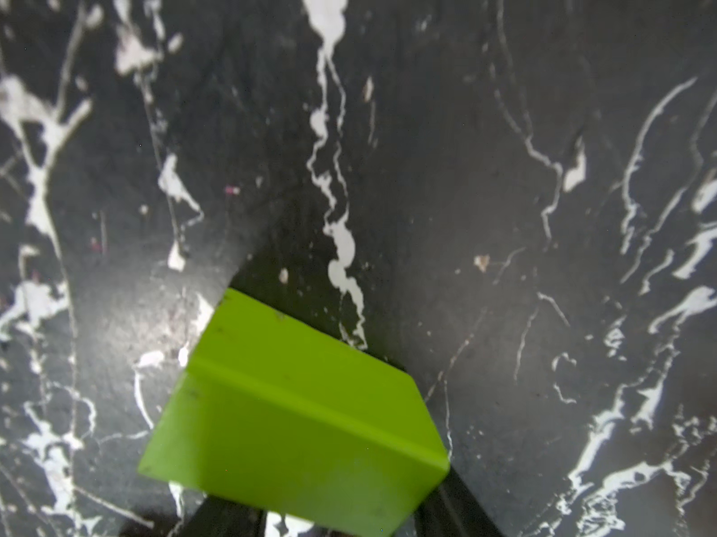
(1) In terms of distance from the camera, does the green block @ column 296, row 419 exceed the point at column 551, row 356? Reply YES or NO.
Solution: NO
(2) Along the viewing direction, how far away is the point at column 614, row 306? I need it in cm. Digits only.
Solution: 9.8
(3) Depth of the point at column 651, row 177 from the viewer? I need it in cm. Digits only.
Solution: 8.4
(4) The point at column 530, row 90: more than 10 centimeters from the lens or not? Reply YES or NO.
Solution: NO
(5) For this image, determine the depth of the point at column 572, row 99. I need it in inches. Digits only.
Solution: 2.9
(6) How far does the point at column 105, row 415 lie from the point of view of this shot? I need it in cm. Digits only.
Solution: 8.6
